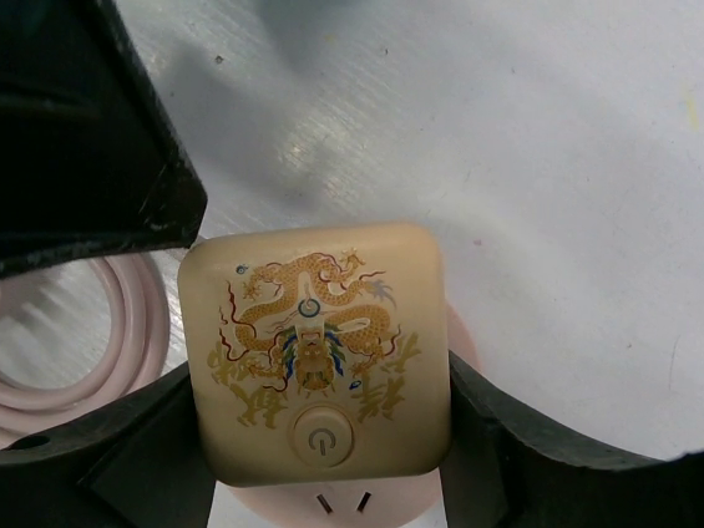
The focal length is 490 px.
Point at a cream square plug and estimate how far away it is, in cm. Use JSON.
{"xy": [317, 341], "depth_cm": 10.2}
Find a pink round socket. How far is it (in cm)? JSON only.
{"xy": [364, 507], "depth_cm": 16.9}
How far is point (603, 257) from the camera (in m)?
0.191
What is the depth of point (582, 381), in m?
0.193
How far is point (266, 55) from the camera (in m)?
0.189
